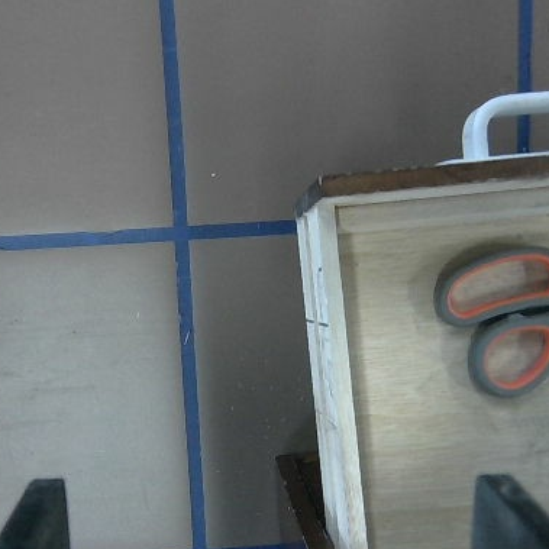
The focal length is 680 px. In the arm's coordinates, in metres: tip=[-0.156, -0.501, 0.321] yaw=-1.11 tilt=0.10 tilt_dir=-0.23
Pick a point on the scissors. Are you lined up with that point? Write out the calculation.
Scissors: at (530, 300)
Where the gripper would land: (221, 315)
Offset right in the picture ≈ 0.158 m
Offset up in the picture ≈ 0.020 m
Picture right, in the arm's axes = (cos(yaw), sin(yaw)) = (cos(-1.11), sin(-1.11)) = (0.445, -0.896)
Picture up, in the arm's axes = (-sin(yaw), cos(yaw)) = (0.896, 0.445)
Move = offset right · picture right + offset up · picture up = 0.158 · (0.445, -0.896) + 0.020 · (0.896, 0.445) = (0.088, -0.133) m
Target = tip + move = (-0.156, -0.501) + (0.088, -0.133) = (-0.068, -0.634) m
Distance to move = √(0.088² + (-0.133)²) = 0.159 m
Lined up (within 0.02 m)? 0.159 ≥ 0.02, so no
